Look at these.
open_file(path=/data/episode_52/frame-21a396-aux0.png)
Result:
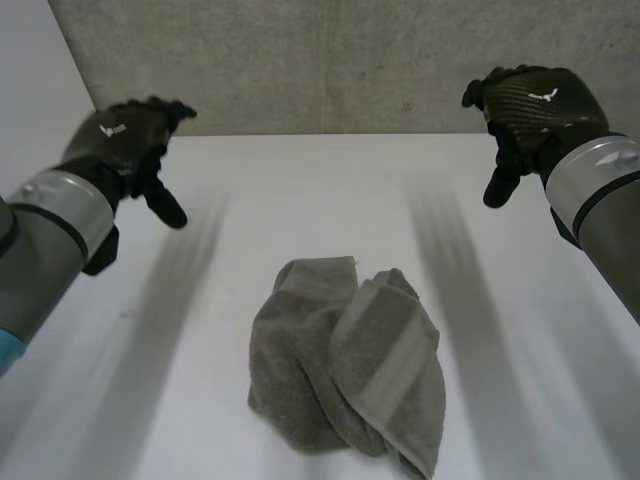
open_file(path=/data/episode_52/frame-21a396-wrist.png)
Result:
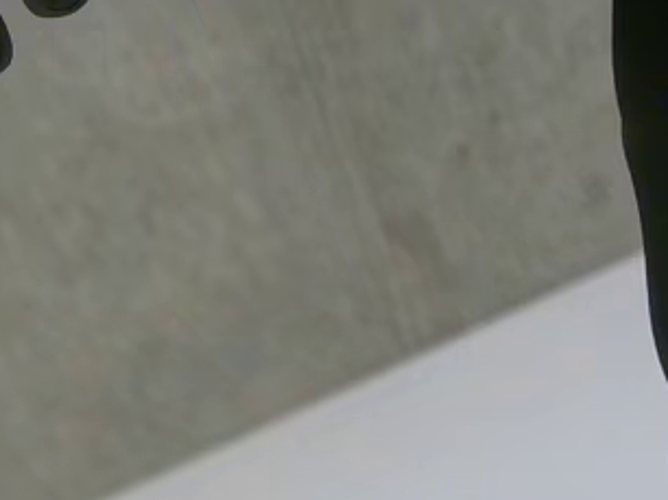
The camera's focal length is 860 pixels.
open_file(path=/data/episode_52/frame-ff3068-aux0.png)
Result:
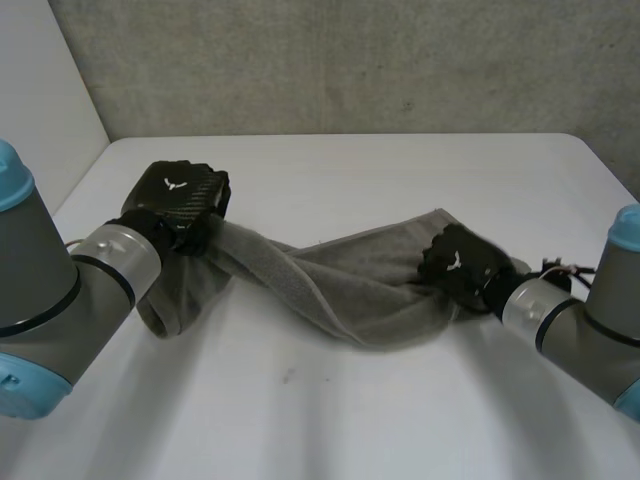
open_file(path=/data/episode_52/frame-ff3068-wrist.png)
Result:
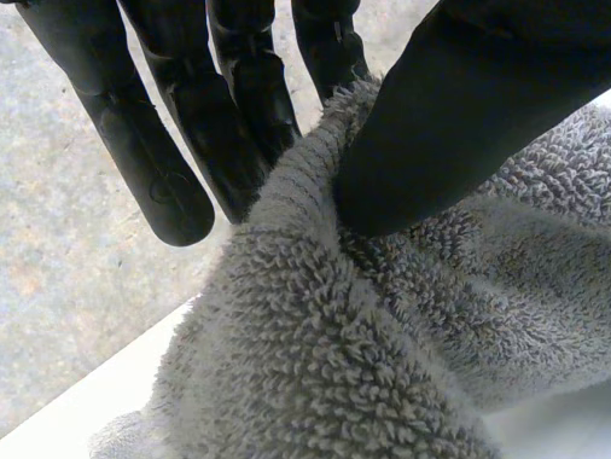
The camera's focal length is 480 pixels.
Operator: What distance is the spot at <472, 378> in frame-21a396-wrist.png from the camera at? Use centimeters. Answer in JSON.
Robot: {"value_cm": 66.3}
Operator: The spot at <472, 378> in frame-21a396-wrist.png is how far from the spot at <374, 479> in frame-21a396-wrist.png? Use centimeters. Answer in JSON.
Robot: {"value_cm": 13.7}
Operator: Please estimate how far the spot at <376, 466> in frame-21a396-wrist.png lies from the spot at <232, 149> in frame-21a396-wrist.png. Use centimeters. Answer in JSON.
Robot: {"value_cm": 27.2}
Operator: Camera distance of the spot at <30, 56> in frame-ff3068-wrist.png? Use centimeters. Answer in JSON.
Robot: {"value_cm": 57.1}
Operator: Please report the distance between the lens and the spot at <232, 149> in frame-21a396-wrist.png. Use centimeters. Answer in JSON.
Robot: {"value_cm": 68.3}
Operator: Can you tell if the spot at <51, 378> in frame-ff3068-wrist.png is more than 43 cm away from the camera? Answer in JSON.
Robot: {"value": true}
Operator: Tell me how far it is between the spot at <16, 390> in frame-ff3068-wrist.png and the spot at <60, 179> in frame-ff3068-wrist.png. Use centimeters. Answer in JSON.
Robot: {"value_cm": 27.8}
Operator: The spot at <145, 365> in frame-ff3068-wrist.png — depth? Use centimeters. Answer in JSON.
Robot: {"value_cm": 57.1}
